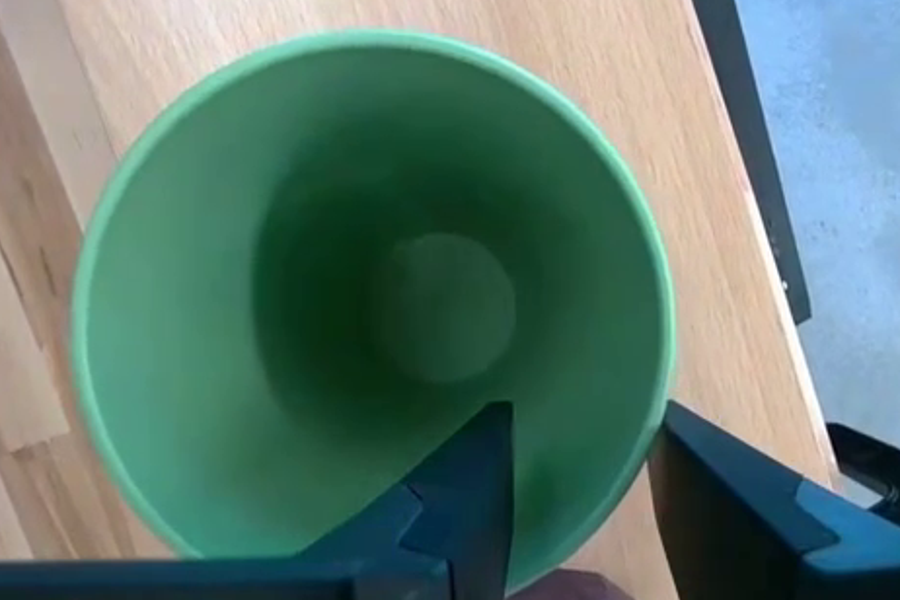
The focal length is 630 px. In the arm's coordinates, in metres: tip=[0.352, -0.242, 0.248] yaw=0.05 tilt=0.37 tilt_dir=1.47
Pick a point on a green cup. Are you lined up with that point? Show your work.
Green cup: at (371, 299)
Going straight down, the gripper lands at: (589, 426)
Gap right in the image: about -0.053 m
Gap up in the image: about 0.025 m
Image right, in the arm's axes = (cos(yaw), sin(yaw)) = (cos(0.05), sin(0.05)) = (0.999, 0.050)
Image up, in the arm's axes = (-sin(yaw), cos(yaw)) = (-0.050, 0.999)
Move = gap right * image right + gap up * image up = -0.053 * (0.999, 0.050) + 0.025 * (-0.050, 0.999) = (-0.054, 0.022) m
Target = tip + move = (0.352, -0.242) + (-0.054, 0.022) = (0.298, -0.220) m
Distance to move = sqrt((-0.054)^2 + 0.022^2) = 0.058 m
Lined up (within 0.02 m)? 0.058 >= 0.02, so no
